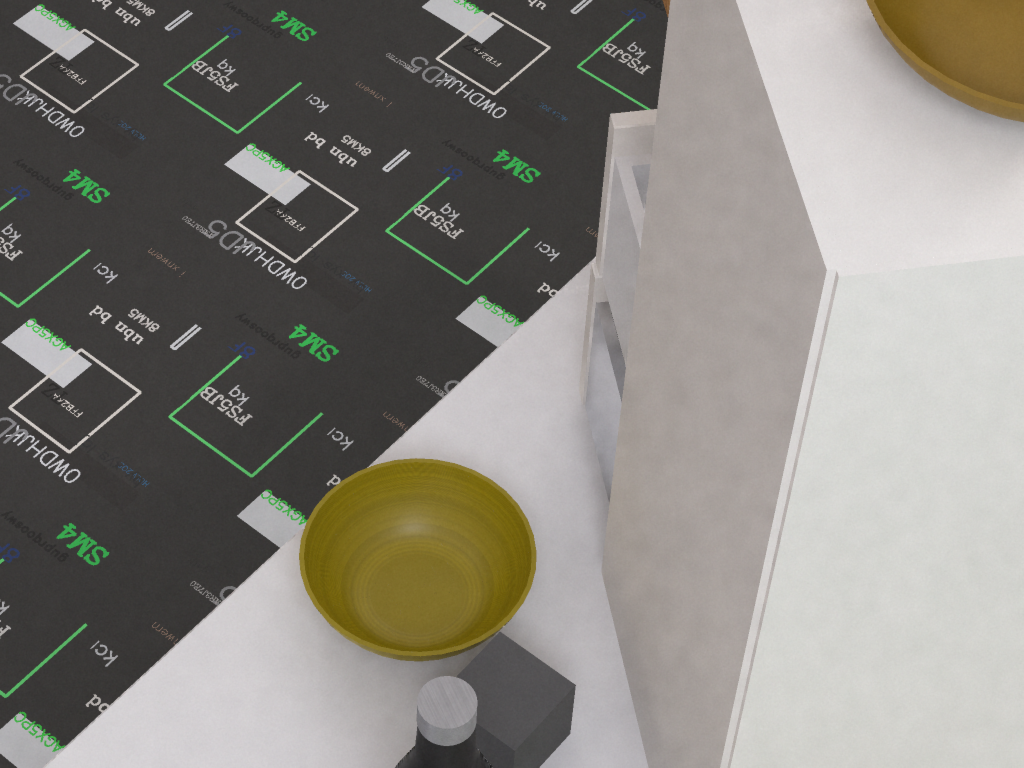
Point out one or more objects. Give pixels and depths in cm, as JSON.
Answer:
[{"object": "block", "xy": [518, 705], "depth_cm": 141.6}]

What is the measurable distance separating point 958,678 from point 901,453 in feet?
0.694

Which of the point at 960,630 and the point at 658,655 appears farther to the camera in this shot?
the point at 658,655

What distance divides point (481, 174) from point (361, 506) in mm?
1081

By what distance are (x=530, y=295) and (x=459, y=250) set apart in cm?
9.2

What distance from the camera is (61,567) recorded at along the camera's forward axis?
2.251m

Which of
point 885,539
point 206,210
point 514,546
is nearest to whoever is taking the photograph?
point 885,539

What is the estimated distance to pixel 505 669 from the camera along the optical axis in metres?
1.430

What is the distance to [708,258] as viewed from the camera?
1.142m

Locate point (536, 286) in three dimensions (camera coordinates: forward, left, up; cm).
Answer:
(247.9, -2.5, 9.8)

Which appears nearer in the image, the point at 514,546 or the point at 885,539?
the point at 885,539

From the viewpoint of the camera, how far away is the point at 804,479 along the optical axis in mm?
1050

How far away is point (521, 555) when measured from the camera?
1.506 m

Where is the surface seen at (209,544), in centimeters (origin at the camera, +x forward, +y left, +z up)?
(227.3, 28.0, -14.9)

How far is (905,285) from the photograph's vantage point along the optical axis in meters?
0.955

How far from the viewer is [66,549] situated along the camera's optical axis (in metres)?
2.263

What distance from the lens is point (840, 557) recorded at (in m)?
1.106

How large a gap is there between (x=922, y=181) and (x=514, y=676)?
1.777 ft
